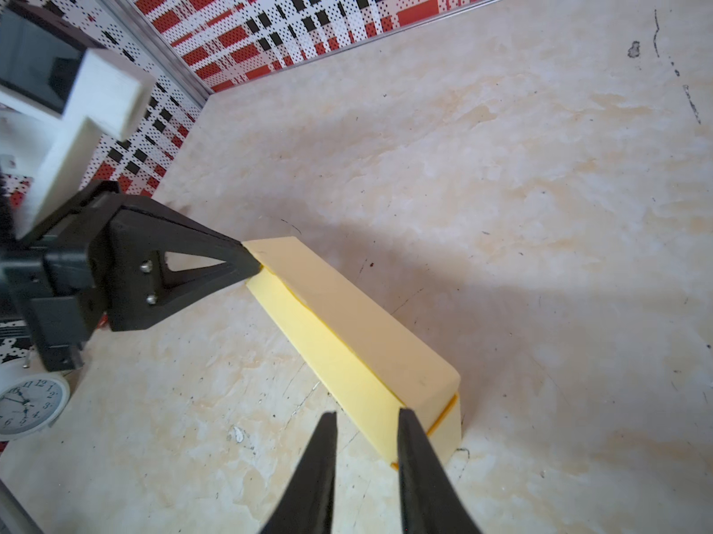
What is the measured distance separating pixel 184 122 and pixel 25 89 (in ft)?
2.26

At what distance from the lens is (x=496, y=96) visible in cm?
32.2

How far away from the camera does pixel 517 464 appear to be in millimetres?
192

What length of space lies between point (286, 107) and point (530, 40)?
36.4 centimetres

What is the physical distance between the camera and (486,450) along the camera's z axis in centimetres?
20.2

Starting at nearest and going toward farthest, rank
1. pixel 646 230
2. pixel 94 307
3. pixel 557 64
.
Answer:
pixel 94 307 → pixel 646 230 → pixel 557 64

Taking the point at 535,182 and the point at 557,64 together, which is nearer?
the point at 535,182

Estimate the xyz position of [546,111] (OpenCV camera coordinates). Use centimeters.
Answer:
(18.7, -14.4, 28.8)

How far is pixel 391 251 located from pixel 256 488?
0.23 m

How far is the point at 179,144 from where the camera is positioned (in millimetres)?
699

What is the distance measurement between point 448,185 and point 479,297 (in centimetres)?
11.7

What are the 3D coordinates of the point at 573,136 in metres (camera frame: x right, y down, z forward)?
(0.197, -0.111, 0.265)

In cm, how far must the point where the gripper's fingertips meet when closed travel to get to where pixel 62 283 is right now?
14.5

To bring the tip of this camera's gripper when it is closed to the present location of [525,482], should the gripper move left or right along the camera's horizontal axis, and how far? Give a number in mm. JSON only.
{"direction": "right", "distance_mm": 104}

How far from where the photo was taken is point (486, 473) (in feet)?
0.65

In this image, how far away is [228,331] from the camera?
352 mm

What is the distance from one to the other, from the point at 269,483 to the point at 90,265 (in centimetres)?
21.4

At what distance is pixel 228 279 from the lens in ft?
0.68

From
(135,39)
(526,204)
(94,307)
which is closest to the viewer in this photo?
(94,307)

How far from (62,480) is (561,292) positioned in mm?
565

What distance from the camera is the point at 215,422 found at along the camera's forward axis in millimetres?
308

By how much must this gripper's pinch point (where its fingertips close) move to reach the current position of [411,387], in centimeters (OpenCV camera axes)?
(2.4, 0.3, 4.3)

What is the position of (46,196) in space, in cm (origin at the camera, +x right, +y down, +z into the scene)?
(-14.4, -3.1, 14.2)

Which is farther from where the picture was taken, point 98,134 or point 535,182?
point 535,182

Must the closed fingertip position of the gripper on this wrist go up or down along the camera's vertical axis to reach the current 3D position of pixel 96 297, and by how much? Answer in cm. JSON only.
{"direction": "up", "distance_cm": 3.4}

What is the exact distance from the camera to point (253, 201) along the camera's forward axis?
438 millimetres

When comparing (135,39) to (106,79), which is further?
(135,39)
